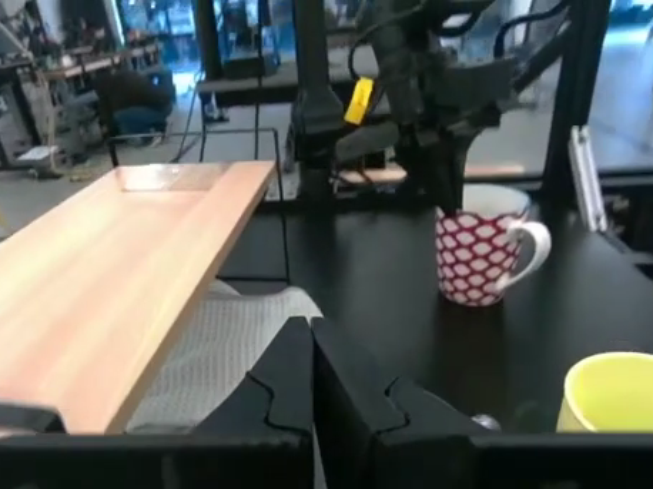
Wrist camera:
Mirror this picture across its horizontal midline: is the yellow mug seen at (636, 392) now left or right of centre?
Right
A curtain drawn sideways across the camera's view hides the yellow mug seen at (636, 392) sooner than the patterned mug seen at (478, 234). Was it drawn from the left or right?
Right
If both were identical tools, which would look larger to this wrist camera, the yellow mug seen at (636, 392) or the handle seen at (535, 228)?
The yellow mug
